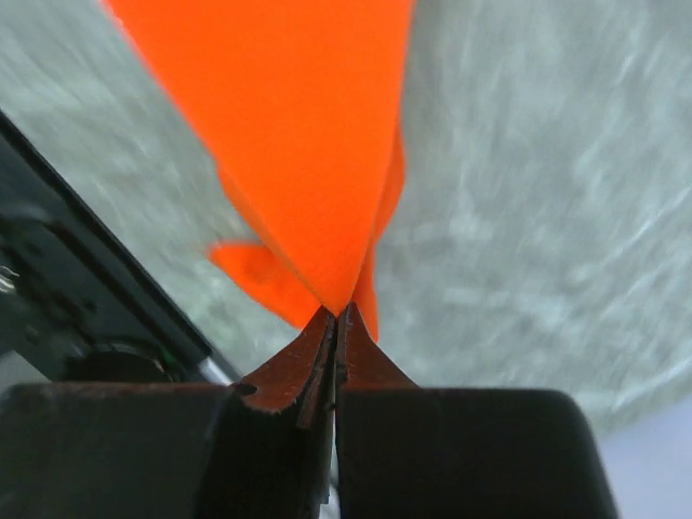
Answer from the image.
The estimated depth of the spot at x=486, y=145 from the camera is 23 cm.
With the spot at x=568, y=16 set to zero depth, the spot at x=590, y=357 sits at 9 cm.
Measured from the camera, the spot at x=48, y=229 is 22 cm away.
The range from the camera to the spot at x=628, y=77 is 22 cm.
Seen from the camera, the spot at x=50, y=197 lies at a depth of 22 cm.
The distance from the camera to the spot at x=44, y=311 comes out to 24 cm.
